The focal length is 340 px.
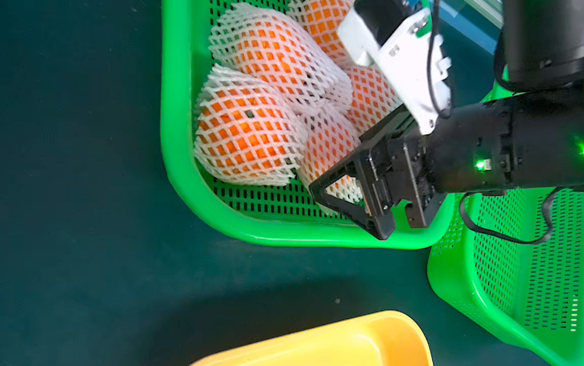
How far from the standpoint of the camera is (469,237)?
1.039ft

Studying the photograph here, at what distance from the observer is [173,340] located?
278mm

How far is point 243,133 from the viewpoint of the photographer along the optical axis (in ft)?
0.882

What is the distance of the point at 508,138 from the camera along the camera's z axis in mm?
176

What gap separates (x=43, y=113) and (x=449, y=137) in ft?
0.956

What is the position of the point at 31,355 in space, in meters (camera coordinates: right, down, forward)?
(-0.168, 0.108, 0.248)

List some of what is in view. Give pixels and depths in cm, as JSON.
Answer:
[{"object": "oranges", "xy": [241, 125], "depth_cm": 26.9}]

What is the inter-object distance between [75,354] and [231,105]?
19.6 cm

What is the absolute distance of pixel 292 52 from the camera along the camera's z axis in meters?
0.306

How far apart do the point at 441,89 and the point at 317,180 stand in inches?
3.90

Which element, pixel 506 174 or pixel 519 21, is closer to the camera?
pixel 519 21

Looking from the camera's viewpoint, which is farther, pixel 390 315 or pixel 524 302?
pixel 524 302

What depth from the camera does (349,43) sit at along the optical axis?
0.215m

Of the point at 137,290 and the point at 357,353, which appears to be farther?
the point at 357,353

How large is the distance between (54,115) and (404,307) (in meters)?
0.360

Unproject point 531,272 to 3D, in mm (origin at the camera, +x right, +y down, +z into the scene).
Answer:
(371, 127, 452)

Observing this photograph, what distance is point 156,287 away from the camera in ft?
0.939

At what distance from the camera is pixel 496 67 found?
0.182 m
